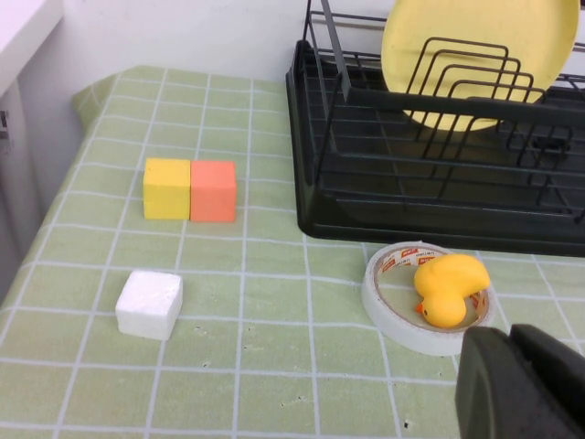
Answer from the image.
Query: Which would the camera see as farther away: the rack seen at (439, 175) or pixel (116, 95)? Tell me briefly.
Result: Pixel (116, 95) is further.
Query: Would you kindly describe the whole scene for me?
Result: A green tiled surface with pale grout lines holds a white block and a yellow block touching an orange-red one. To the right, a small white round dish holds a yellow object, and behind it a black rack holds a yellow plate. Part of a dark gripper is visible in the lower right corner.
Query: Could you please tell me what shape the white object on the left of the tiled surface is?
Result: It is roughly a cube.
Query: Need depth of the yellow plate seen at (475, 55) from the camera. [centimeters] Tell me briefly.
Result: 56.0 cm, roughly.
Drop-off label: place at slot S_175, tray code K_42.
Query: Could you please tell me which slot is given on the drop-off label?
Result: The slot given is S_175.
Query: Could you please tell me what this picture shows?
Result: It shows a green tiled surface with a few coloured blocks, a small round dish holding a yellow object, and a black dish rack with a yellow plate in it.
